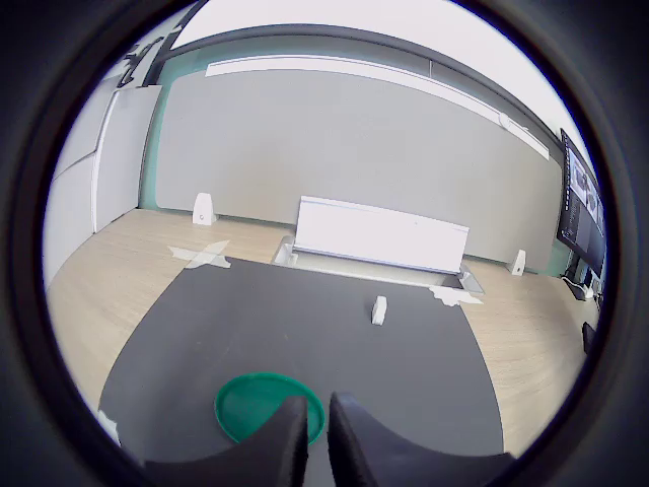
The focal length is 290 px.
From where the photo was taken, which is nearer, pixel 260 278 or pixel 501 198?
pixel 260 278

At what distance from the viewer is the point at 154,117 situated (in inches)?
18.40

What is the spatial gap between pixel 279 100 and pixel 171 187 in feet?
0.93

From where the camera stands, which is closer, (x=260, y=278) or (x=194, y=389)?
(x=194, y=389)

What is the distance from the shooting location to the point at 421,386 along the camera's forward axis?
227mm

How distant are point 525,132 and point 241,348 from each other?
0.64m

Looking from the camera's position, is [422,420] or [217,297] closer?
[422,420]

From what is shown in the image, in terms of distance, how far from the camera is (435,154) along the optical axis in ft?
1.45

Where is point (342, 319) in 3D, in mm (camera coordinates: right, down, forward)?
(16, 75, 315)

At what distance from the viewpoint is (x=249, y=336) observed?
0.26m

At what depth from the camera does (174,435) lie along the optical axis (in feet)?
0.41

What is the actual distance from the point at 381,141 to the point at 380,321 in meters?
0.29

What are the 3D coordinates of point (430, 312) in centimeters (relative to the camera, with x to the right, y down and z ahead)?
(13.3, 8.0, 34.4)

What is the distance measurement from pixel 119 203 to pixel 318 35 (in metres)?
0.58

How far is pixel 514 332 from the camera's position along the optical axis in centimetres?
30.7

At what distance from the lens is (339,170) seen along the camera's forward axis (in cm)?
46.9

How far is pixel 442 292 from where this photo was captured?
39.4 cm
